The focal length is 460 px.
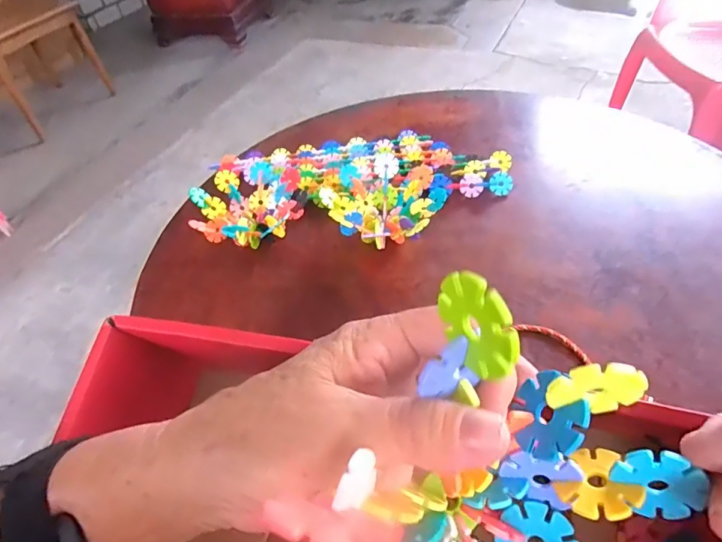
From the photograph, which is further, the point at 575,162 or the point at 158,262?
the point at 575,162

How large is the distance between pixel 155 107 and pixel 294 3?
1110mm

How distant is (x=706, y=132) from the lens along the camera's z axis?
3.454ft

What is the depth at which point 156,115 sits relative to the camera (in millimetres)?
1877

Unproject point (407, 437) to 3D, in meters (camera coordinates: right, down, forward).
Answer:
(0.014, 0.051, 0.142)

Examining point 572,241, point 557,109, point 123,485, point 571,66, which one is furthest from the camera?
point 571,66

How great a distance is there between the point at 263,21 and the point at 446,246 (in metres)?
2.29

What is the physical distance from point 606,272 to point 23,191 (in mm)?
1781

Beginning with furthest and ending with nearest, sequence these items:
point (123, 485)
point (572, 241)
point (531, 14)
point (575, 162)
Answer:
point (531, 14)
point (575, 162)
point (572, 241)
point (123, 485)

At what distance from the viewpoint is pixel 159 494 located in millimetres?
160

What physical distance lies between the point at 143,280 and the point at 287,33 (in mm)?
2081

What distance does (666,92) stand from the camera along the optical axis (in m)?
1.51

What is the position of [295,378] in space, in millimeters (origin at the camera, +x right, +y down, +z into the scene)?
(-23, 37, 160)

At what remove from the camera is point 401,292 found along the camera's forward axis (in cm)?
53.8

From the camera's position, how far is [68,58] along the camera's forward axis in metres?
2.16

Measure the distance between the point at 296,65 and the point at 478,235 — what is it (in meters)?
1.75

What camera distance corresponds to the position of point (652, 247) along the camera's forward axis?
0.55m

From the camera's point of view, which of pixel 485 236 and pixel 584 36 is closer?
pixel 485 236

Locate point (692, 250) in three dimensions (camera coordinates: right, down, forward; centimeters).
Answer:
(38.1, -2.3, 53.5)

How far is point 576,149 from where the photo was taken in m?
0.70

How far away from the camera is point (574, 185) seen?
2.071 ft

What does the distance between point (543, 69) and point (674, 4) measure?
0.59 meters
